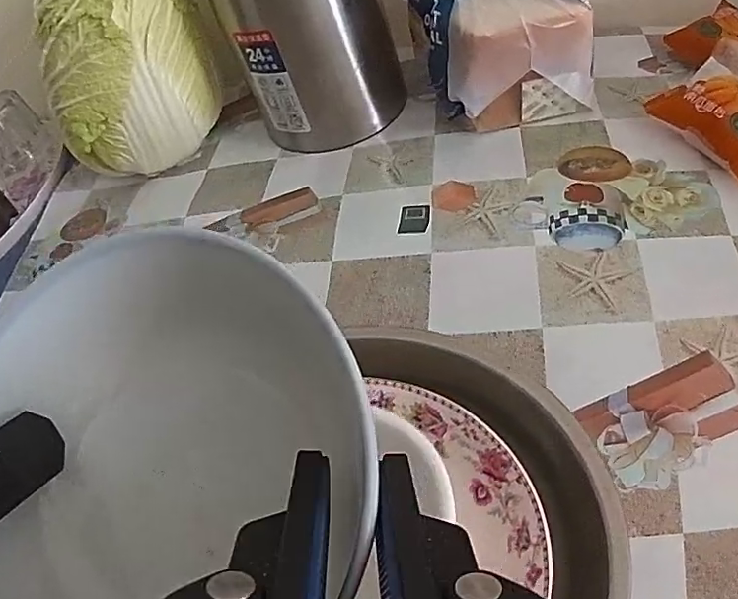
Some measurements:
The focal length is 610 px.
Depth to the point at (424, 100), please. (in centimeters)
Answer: It's 50.0 centimeters away.
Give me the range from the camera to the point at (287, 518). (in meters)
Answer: Close to 0.093 meters.
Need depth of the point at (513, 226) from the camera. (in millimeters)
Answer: Around 384 millimeters.
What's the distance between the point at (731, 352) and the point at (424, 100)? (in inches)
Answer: My estimate is 12.8 inches.
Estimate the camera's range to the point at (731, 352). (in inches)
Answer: Depth: 11.5 inches.
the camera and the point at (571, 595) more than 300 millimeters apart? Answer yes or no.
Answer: no
